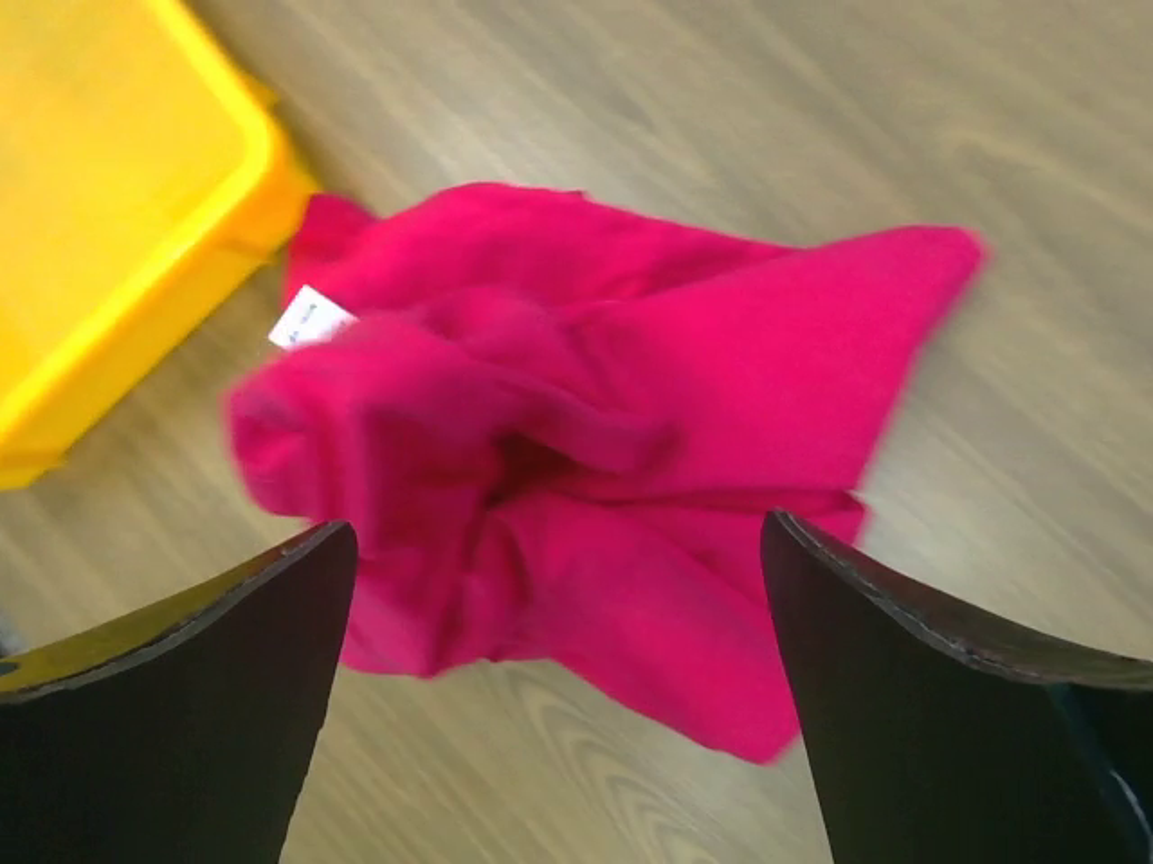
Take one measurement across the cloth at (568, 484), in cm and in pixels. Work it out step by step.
Physical size: about 17.4 cm
Opposite edges: (528, 657), (631, 213)
Size in the image = sqrt((631 - 528)^2 + (657 - 213)^2) = 456 px
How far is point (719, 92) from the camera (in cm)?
29.1
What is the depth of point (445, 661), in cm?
22.1
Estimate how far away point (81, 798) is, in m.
0.069
